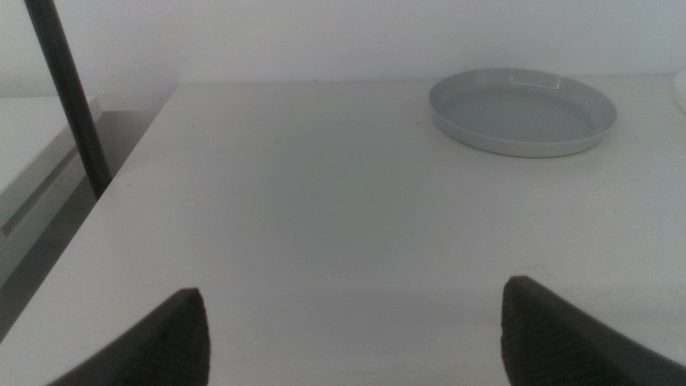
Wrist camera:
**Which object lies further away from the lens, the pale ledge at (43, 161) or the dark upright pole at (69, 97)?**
the pale ledge

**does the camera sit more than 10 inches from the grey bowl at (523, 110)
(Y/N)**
Y

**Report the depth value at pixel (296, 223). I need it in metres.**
roughly 0.382 metres

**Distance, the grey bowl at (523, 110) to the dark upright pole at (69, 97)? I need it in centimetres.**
roughly 44.5 centimetres

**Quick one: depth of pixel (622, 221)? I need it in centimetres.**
roughly 37.4 centimetres

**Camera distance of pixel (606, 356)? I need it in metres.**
roughly 0.079 metres

